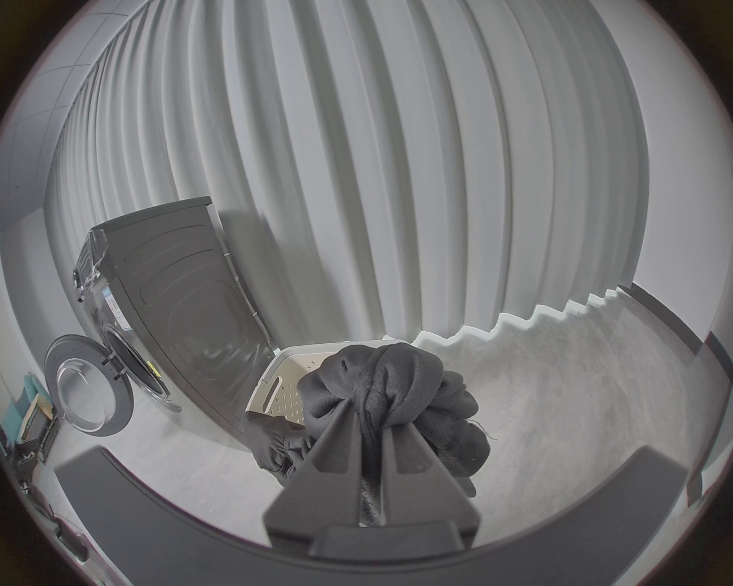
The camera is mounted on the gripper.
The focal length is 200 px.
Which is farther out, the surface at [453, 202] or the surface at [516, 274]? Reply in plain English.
The surface at [516, 274], I'd say.
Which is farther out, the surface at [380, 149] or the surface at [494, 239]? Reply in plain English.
The surface at [494, 239], I'd say.
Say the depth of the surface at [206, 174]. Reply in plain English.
582 millimeters, roughly.
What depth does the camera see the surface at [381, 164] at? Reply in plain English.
The camera is 572 millimeters from the surface at [381, 164].
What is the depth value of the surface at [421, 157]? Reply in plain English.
Around 586 millimeters.
